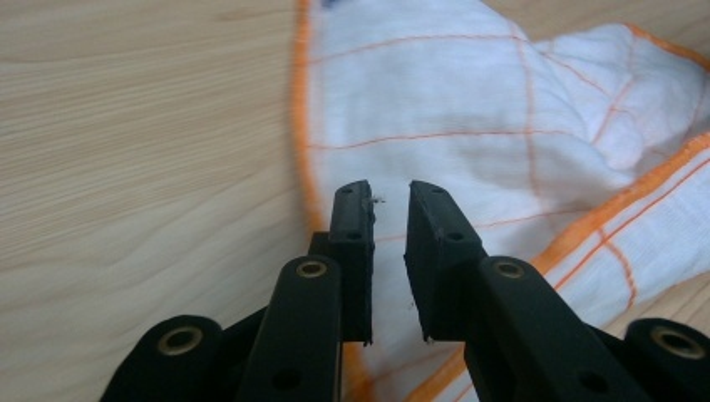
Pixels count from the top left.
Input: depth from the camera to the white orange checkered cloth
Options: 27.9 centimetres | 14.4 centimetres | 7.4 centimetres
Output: 14.4 centimetres
